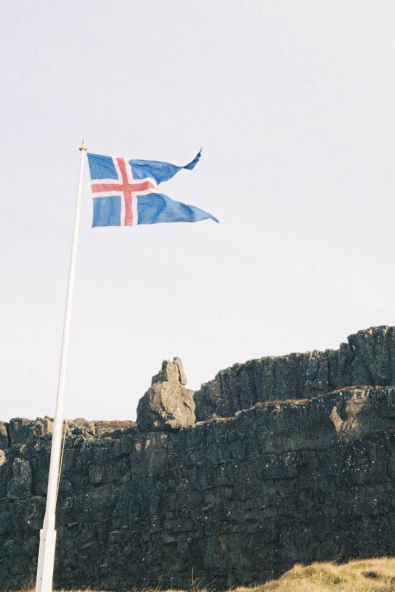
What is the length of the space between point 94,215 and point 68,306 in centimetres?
225

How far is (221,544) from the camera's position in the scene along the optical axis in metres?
24.9

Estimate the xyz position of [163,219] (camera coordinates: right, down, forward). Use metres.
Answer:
(-0.79, -1.76, 21.83)

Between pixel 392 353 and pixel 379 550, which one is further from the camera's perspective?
pixel 392 353

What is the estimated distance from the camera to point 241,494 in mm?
25017

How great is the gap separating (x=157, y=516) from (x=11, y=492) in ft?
20.4

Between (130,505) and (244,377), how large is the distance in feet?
16.3

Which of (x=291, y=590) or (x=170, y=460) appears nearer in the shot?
(x=291, y=590)

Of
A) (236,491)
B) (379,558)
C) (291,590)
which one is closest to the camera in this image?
(291,590)

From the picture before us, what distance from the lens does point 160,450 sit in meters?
27.6

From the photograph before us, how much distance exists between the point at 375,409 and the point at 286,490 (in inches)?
121

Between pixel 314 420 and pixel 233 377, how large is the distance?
474 centimetres

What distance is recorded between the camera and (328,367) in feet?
88.5

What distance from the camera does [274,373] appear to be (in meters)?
27.9

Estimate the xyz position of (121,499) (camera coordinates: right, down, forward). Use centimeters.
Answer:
(-216, 581, 2764)

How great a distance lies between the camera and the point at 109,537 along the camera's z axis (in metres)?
27.3

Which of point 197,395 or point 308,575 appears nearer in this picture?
point 308,575

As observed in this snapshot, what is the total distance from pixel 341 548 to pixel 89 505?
8602mm

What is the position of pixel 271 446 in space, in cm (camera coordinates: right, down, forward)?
(194, 392, 2500)

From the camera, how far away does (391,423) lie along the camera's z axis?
2342 cm

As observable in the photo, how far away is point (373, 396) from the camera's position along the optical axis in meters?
23.8

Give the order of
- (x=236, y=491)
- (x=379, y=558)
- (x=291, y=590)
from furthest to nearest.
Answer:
(x=236, y=491), (x=379, y=558), (x=291, y=590)

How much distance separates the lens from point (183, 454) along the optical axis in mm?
27002
